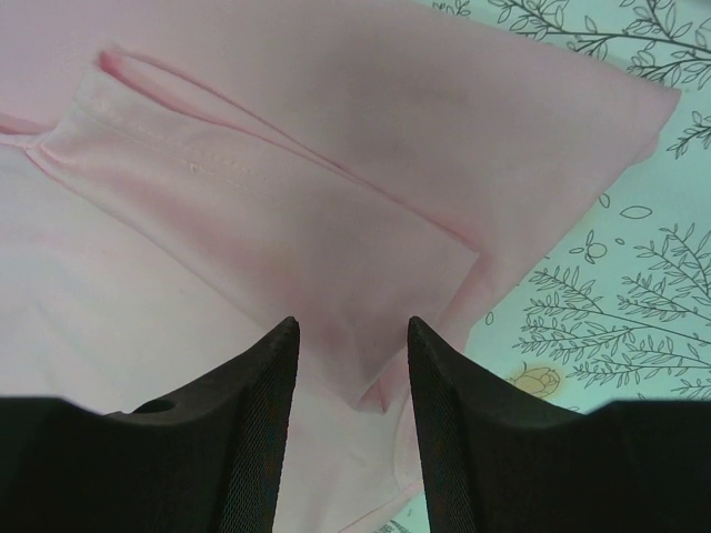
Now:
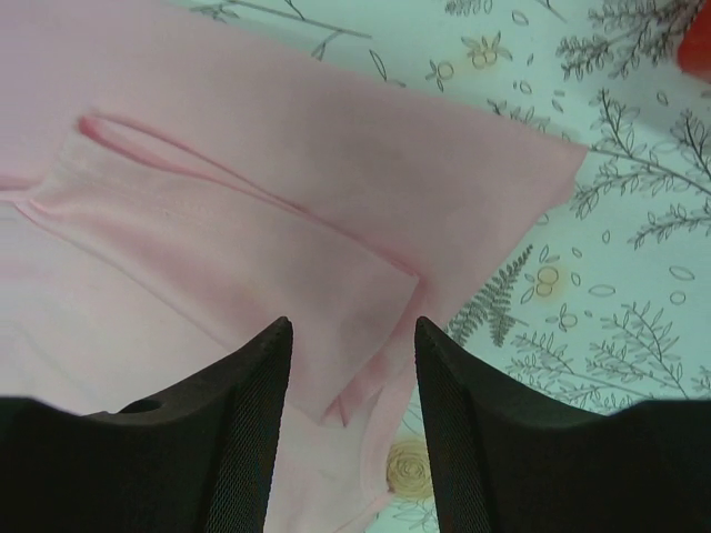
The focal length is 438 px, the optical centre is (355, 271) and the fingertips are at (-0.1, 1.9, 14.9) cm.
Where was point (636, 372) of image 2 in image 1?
[677, 309]
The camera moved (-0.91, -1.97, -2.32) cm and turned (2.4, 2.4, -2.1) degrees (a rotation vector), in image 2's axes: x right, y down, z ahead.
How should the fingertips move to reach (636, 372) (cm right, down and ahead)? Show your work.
Same point in image 1: (677, 309)
Lens distortion: small
With the camera's turn undone = (677, 309) rotated by (-2.4, -2.4, 2.1) degrees = (649, 337)
Parallax in y = 337 - 372 = -35 px
Pixels from centre = 337 - 271 = 66 px
Depth = (focal length · move down - pixels from centre · move ahead) / parallax = (438 · (-1.97) - 66 · (-2.32)) / (-35) = (-862.86 - (-153.12)) / (-35) = -709.74 / (-35) = 20.3 cm
Right of the camera ≈ 13.2 cm
Down from the camera ≈ 4.8 cm
Offset = (right, down, depth) - fingertips = (13.2, 4.8, 20.3) - (-0.1, 1.9, 14.9) = (13.3, 2.9, 5.4) cm
Would the fingertips close on that exact spot? no
